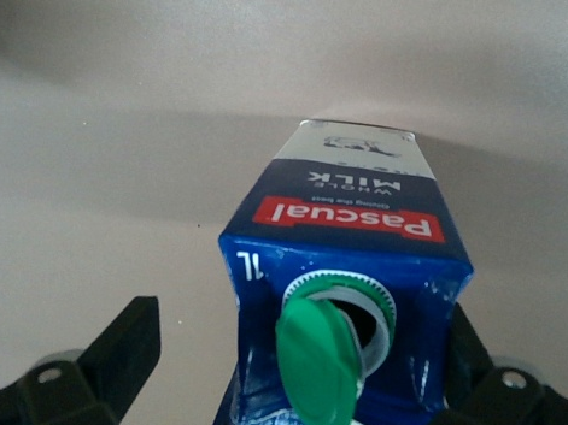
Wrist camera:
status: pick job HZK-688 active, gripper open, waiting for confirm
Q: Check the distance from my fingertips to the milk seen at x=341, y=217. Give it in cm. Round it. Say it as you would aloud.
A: five centimetres
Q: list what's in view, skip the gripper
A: milk carton with green cap, pale surface
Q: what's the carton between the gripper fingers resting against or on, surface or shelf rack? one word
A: surface
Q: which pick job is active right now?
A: The active pick job is HZK-688.
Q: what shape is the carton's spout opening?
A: It's round.
